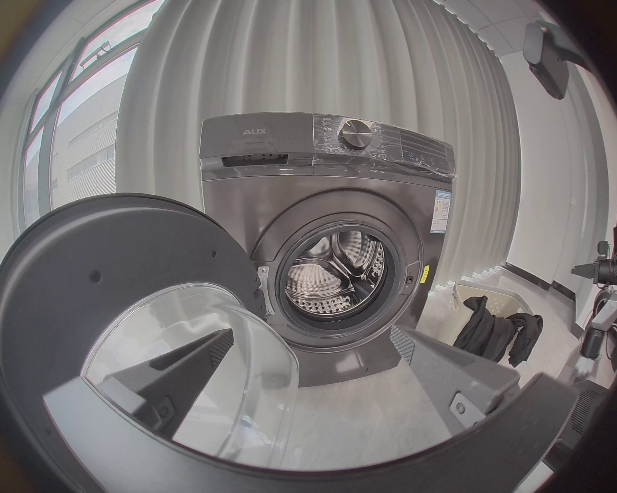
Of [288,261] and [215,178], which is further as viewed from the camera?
[288,261]

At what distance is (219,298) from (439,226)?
1.652 feet

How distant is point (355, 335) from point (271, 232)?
1.268 ft

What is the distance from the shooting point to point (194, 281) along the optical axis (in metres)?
0.155

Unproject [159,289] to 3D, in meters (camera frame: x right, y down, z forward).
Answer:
(-0.128, 0.038, 0.112)

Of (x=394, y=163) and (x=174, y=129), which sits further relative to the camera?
(x=174, y=129)

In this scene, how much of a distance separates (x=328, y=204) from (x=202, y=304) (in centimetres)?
26.8

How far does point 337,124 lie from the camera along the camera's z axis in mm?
269

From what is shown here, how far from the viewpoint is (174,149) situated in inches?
21.33

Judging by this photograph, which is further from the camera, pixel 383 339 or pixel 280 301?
pixel 383 339

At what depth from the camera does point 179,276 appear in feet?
0.445

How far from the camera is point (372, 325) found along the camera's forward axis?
17.81 inches

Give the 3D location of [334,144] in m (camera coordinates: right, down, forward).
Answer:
(0.048, -0.186, 0.274)

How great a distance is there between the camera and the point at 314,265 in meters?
0.685

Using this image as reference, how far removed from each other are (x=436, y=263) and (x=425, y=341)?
0.460 meters

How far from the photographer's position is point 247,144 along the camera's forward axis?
10.11 inches

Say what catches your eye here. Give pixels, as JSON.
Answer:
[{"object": "round screw", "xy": [460, 407]}]

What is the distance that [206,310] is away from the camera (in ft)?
0.553
